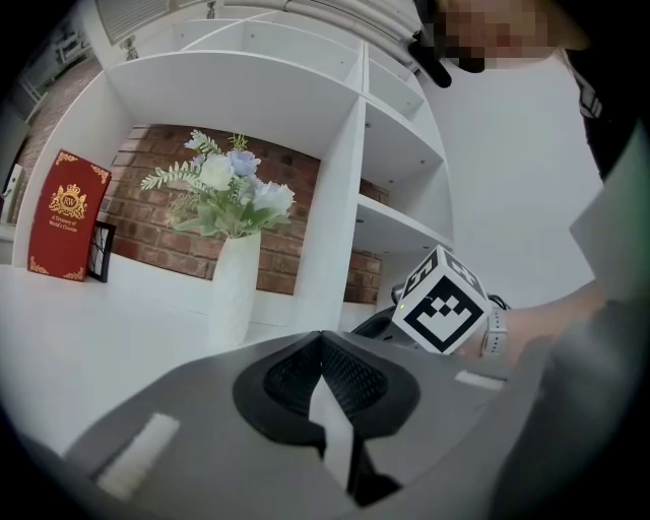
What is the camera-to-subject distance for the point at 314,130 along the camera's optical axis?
13.16 inches

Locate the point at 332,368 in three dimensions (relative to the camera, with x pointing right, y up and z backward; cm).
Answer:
(0.6, -7.5, -9.1)

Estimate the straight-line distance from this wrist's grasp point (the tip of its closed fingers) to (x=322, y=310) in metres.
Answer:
0.082

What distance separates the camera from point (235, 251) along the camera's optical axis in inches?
8.54

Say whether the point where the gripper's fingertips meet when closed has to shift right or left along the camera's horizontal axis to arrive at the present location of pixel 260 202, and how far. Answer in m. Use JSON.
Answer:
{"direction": "left", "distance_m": 0.097}

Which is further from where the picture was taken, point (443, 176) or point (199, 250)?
point (199, 250)

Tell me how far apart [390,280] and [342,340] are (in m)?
0.394

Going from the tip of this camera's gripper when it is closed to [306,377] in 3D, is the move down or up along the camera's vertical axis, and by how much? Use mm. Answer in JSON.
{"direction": "down", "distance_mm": 25}

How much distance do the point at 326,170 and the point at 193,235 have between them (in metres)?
0.406

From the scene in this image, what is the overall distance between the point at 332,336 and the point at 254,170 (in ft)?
0.637

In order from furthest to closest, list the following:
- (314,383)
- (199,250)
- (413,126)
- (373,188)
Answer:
(373,188), (199,250), (413,126), (314,383)

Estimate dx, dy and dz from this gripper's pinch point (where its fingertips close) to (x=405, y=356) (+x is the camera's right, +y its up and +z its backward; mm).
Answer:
(35, 2, 44)

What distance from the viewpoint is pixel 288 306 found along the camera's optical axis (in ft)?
1.232

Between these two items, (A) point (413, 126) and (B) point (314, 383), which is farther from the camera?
(A) point (413, 126)

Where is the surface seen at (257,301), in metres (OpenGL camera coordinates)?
(-0.161, -0.106, -0.350)

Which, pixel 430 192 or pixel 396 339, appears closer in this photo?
pixel 396 339

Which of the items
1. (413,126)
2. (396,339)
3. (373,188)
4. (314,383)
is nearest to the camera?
(314,383)

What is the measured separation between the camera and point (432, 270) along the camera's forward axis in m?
0.116

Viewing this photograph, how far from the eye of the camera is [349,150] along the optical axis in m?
0.213

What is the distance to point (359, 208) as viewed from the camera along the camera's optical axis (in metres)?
0.205

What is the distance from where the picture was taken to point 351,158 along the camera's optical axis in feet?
0.651

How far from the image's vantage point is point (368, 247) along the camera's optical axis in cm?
40.7

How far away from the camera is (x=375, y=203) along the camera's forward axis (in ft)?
0.658

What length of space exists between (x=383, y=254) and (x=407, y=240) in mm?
177

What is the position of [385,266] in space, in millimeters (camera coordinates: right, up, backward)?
(198, -28, -467)

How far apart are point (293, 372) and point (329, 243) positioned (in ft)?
0.553

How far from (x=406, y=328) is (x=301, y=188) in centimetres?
49.7
